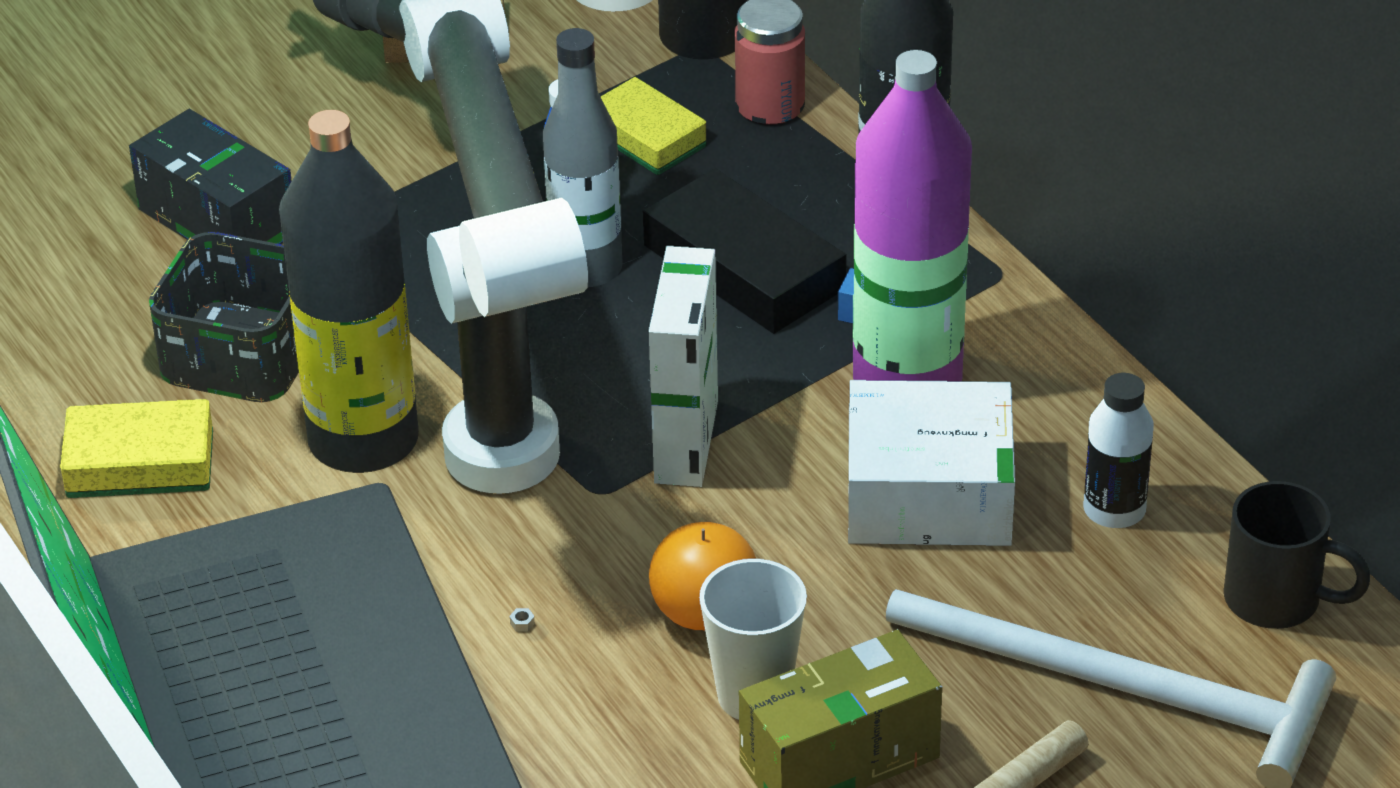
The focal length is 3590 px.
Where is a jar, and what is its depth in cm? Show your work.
Pixel: (770, 61)
Endpoints: (735, 62), (804, 62)
Span in pixels = 804 - 735 = 69 px
Real span ~ 5.9 cm
Distance = focal length * real span / span in pixels = 3590 * 5.9 / 69 = 307.0 cm
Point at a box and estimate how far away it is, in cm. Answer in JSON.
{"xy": [749, 249], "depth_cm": 293.7}
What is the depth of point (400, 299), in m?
2.724
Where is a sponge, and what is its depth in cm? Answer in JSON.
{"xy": [653, 126], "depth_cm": 307.8}
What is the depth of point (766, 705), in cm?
250.8
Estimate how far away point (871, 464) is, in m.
2.702
